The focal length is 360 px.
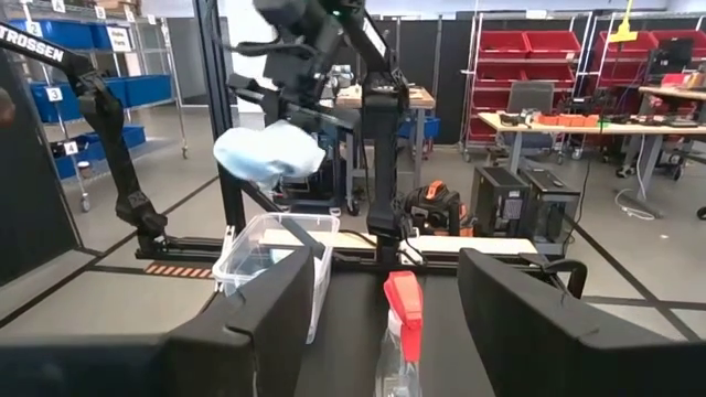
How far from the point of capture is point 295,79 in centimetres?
42.3

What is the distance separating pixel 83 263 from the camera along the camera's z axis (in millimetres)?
2432

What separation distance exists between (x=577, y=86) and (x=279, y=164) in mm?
4613

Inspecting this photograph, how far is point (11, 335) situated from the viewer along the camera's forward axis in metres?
1.79

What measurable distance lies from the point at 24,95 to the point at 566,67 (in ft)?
15.61

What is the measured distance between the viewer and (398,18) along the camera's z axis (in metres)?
4.05

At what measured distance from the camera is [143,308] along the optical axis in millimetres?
2010

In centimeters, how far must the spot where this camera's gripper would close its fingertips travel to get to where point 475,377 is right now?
55.9

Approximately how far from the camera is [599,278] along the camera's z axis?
223.7 cm

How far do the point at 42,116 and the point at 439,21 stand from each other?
3.92 m

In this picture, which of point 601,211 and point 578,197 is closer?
point 578,197

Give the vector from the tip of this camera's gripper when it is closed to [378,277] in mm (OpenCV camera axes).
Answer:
(46, 159, 712)

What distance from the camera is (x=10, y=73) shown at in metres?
2.16

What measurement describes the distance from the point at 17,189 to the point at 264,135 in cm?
271.8

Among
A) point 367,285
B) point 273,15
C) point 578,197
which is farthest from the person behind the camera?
point 578,197

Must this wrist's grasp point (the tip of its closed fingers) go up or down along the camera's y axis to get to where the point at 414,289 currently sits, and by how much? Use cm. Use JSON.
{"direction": "down", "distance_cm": 6.8}

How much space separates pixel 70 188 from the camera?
3353mm

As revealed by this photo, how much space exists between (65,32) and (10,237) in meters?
1.84

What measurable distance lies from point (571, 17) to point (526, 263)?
162.80 inches

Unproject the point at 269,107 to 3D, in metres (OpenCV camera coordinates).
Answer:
(-0.106, -0.117, 0.446)

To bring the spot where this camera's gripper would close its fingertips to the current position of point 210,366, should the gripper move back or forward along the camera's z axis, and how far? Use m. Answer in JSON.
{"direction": "back", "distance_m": 0.066}

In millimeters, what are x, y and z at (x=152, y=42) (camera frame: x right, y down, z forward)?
(-2318, -1819, 4058)

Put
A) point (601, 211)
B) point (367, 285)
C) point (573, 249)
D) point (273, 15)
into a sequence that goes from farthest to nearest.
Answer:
point (601, 211) > point (573, 249) > point (367, 285) > point (273, 15)

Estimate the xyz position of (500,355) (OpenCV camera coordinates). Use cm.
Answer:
(3.3, 3.6, 8.1)

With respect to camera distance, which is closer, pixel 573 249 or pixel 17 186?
pixel 17 186

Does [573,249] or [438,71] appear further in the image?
[438,71]

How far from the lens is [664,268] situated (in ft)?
7.62
